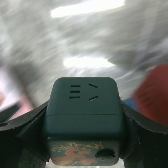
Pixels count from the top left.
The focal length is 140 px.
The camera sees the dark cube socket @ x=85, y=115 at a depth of 9 centimetres.
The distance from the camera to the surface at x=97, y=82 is 12 centimetres.
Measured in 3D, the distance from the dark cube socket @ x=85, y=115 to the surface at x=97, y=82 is 4 centimetres.
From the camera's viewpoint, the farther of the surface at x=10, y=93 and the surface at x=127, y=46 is the surface at x=10, y=93.
